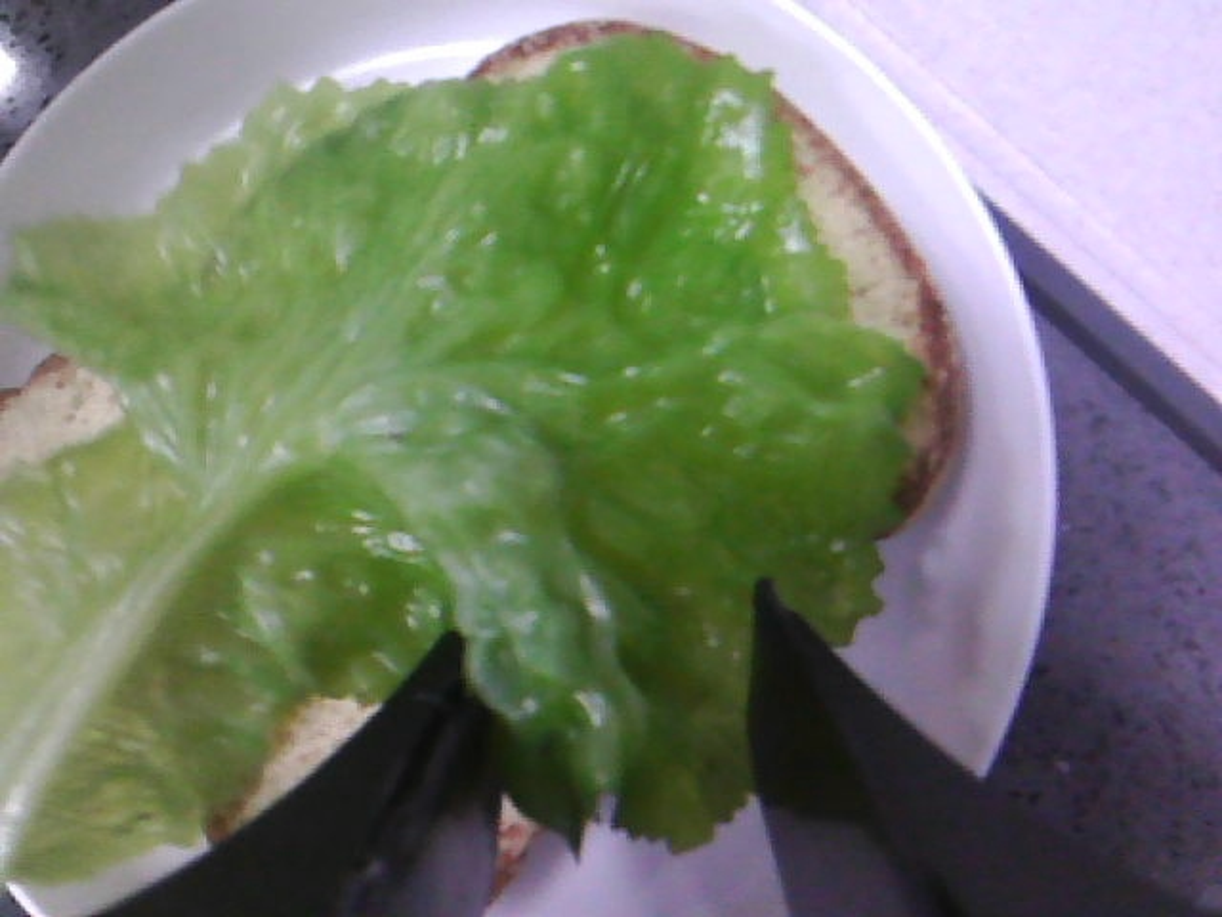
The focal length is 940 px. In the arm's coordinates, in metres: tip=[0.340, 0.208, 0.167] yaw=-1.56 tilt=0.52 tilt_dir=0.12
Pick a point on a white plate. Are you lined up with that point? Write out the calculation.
White plate: pixel (965, 583)
Where the gripper would land: (629, 695)
Gap right in the picture ≈ 0.050 m
Gap up in the picture ≈ 0.012 m
Picture right, in the arm's axes = (cos(yaw), sin(yaw)) = (cos(-1.56), sin(-1.56)) = (0.011, -1.000)
Picture up, in the arm's axes = (-sin(yaw), cos(yaw)) = (1.000, 0.011)
Move = gap right × picture right + gap up × picture up = 0.050 × (0.011, -1.000) + 0.012 × (1.000, 0.011) = (0.013, -0.050) m
Goal = tip + move = (0.340, 0.208) + (0.013, -0.050) = (0.353, 0.158) m
Distance to move = √(0.013² + (-0.050)²) = 0.052 m
Lined up (within 0.02 m)? 0.052 ≥ 0.02, so no
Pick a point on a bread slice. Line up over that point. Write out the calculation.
Bread slice: pixel (65, 405)
Where the gripper would land: (629, 695)
Gap right in the picture ≈ -0.091 m
Gap up in the picture ≈ 0.043 m
Picture right, in the arm's axes = (cos(yaw), sin(yaw)) = (cos(-1.56), sin(-1.56)) = (0.011, -1.000)
Picture up, in the arm's axes = (-sin(yaw), cos(yaw)) = (1.000, 0.011)
Move = gap right × picture right + gap up × picture up = -0.091 × (0.011, -1.000) + 0.043 × (1.000, 0.011) = (0.042, 0.091) m
Goal = tip + move = (0.340, 0.208) + (0.042, 0.091) = (0.382, 0.299) m
Distance to move = √(0.042² + 0.091²) = 0.100 m
Lined up before the move (within 0.02 m)? 0.100 ≥ 0.02, so no
